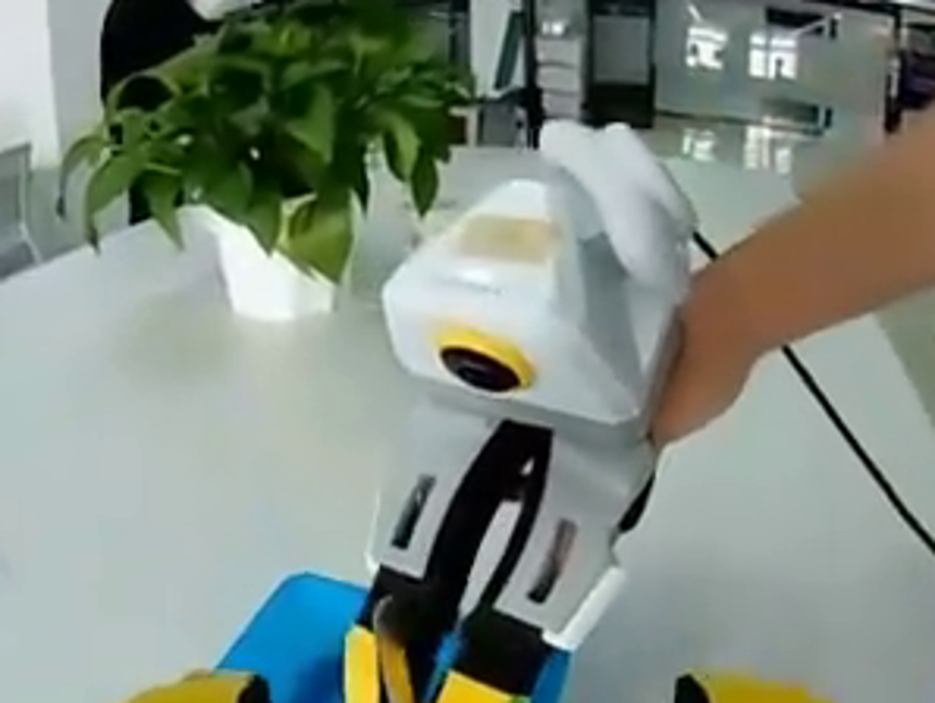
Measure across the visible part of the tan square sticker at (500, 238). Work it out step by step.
Physical size ≈ 2.4 cm
Edges: (459, 235), (553, 242)
Size in the image = √((553 - 459)² + (242 - 235)²) = 94 px
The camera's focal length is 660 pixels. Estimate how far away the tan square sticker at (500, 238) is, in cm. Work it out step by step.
Depth = focal length · physical size / size in the image = 660 · 2.4 / 94 = 16.9 cm
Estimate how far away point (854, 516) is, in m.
0.357
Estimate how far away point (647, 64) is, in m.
5.358
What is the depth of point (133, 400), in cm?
50.9
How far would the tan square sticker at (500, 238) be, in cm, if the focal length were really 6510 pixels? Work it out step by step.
Depth = focal length · physical size / size in the image = 6510 · 2.4 / 94 = 166.2 cm
